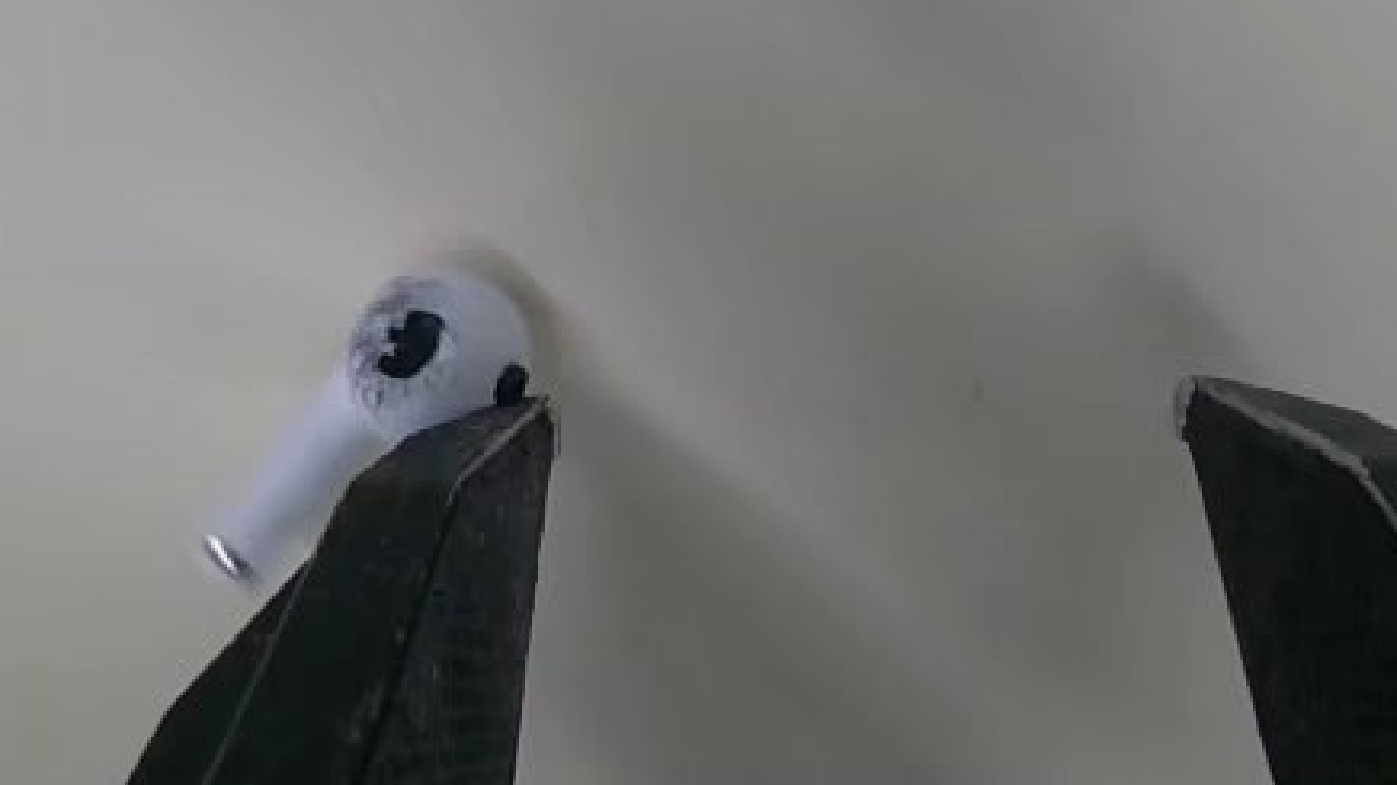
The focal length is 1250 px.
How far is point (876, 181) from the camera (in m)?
0.11
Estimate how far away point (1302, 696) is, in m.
0.08
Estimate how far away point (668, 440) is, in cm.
11.4
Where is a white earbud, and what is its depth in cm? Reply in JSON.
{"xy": [440, 347], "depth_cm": 10.6}
